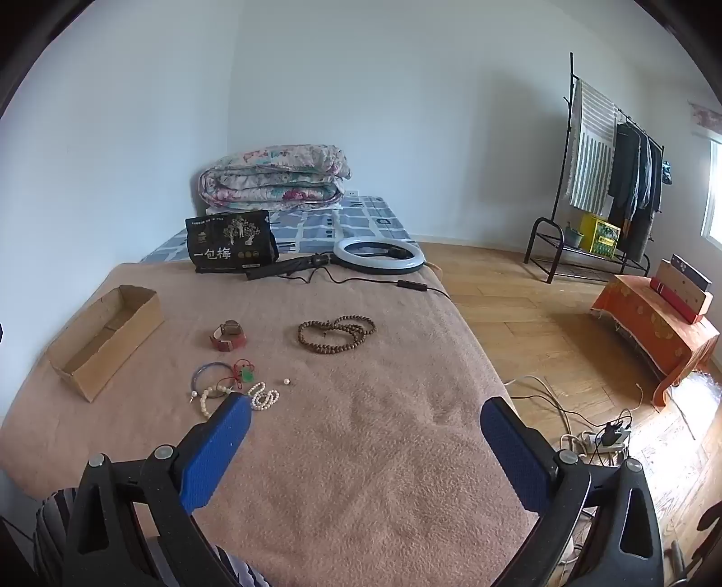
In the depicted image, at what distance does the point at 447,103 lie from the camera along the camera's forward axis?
1366 mm

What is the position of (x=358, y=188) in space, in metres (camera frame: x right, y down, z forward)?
(-0.033, -0.804, 1.671)

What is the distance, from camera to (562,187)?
136.9 centimetres

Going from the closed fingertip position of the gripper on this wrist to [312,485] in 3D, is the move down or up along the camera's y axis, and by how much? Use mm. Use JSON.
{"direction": "down", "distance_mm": 147}

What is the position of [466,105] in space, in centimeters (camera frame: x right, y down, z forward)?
(68.5, -137.8, 137.0)

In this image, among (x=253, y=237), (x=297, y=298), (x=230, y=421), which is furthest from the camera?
(x=253, y=237)

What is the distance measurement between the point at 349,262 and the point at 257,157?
848 mm

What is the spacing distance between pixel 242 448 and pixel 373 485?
0.515 feet

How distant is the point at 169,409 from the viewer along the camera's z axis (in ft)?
0.989

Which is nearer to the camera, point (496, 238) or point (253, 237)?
point (253, 237)

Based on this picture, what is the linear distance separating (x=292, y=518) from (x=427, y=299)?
19.15 inches

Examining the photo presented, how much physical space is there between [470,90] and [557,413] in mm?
1914

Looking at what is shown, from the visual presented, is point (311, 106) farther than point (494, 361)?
Yes

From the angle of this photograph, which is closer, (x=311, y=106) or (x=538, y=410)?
(x=538, y=410)

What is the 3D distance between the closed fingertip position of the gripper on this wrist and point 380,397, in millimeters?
247

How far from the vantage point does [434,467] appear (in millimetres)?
276

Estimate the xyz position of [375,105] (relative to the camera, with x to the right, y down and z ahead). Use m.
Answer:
(0.077, -1.282, 1.367)

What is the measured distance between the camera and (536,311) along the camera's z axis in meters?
1.215

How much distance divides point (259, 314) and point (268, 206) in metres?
0.920

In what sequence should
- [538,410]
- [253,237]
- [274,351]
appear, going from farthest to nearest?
[538,410] → [253,237] → [274,351]

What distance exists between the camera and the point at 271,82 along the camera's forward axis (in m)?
1.200

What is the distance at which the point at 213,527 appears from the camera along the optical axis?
0.190 m

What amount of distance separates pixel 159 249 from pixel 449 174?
1.728 metres

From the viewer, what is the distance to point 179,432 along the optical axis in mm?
277

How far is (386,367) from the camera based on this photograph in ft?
1.350

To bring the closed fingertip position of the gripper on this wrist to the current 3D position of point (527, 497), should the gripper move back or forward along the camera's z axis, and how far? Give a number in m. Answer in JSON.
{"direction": "back", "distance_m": 0.067}

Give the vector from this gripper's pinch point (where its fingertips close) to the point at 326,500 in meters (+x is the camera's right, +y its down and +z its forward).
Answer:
(-0.039, 0.157, 0.110)
